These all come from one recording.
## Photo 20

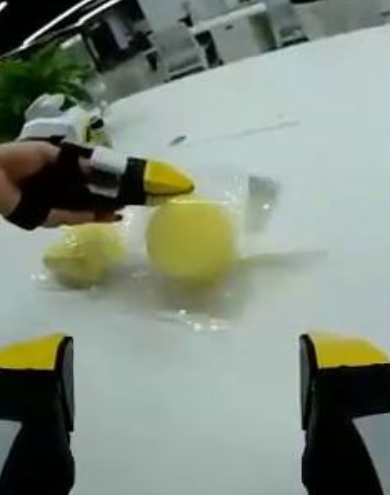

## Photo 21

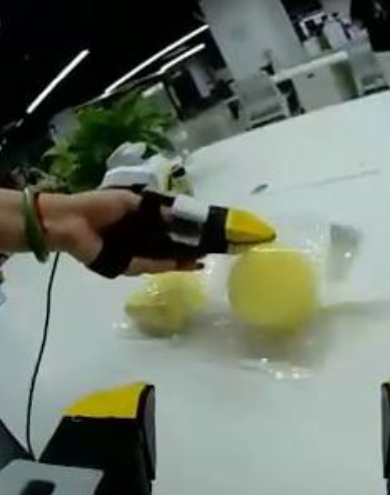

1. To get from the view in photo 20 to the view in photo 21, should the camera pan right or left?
Left
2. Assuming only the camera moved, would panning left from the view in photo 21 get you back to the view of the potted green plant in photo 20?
No
